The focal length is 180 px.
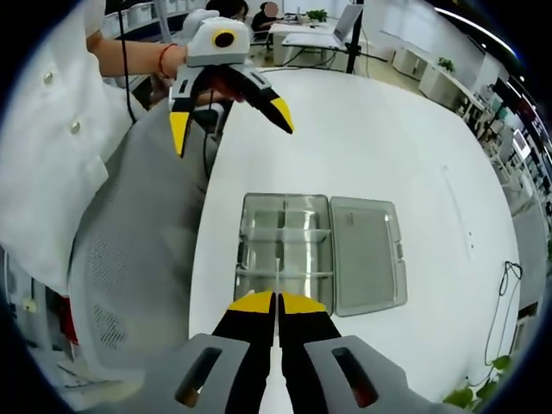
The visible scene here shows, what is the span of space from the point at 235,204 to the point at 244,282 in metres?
0.125

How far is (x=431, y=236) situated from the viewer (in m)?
0.256

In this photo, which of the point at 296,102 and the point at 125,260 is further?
the point at 296,102

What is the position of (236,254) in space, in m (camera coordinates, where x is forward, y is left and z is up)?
(0.257, 0.058, -0.064)

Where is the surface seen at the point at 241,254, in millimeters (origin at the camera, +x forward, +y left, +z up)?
(218, 44, -54)

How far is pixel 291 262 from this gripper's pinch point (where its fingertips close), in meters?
0.126

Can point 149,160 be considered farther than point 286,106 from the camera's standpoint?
Yes

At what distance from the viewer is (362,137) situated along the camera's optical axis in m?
0.364

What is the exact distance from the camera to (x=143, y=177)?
0.217m

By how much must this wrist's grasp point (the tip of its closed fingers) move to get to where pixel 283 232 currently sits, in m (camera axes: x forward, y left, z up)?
(0.109, -0.005, 0.034)

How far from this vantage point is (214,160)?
13.84 inches

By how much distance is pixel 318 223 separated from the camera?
26.8cm

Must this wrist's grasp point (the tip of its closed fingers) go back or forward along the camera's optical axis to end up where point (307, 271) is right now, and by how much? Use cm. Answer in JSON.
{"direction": "forward", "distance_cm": 11.9}

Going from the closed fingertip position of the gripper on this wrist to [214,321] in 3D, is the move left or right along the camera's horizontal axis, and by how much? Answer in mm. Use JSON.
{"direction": "left", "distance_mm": 92}

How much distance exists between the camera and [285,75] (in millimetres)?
516

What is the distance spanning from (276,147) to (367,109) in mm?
320

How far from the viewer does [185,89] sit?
15.1 cm

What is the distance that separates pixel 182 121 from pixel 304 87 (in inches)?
18.64

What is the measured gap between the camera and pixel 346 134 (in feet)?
1.205

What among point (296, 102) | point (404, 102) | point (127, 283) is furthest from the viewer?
point (404, 102)

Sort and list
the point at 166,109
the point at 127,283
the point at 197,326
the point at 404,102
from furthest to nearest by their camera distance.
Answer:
the point at 404,102 > the point at 166,109 > the point at 197,326 > the point at 127,283

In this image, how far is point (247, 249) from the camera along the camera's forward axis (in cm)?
25.7

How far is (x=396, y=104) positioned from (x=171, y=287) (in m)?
0.792

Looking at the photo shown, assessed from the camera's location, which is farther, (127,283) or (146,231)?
(146,231)

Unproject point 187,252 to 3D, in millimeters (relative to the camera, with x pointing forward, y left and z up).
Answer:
(273, 148, -69)

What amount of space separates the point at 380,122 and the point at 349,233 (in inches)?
14.37

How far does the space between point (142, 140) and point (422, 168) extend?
1.872ft
